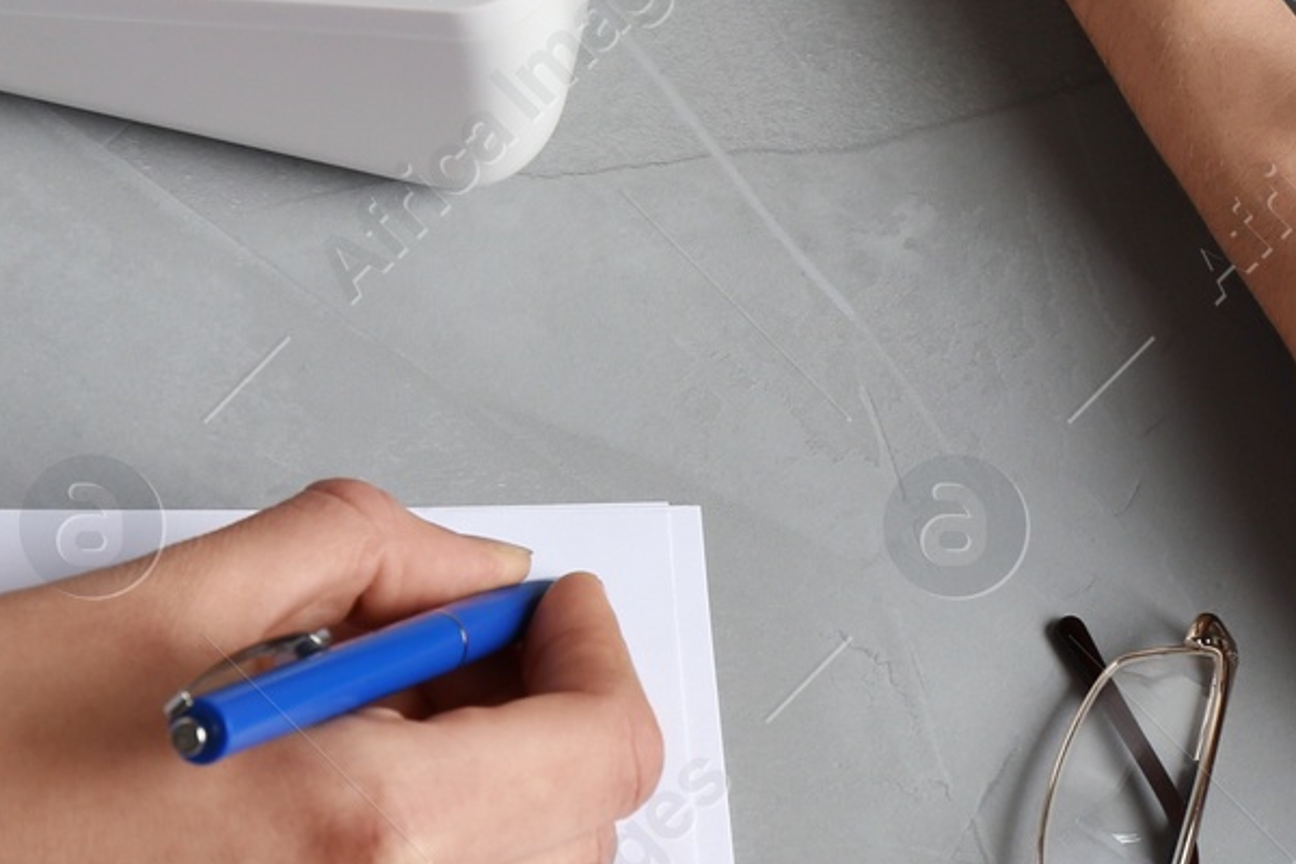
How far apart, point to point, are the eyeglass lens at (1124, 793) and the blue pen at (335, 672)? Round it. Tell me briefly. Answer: I get 5 in.
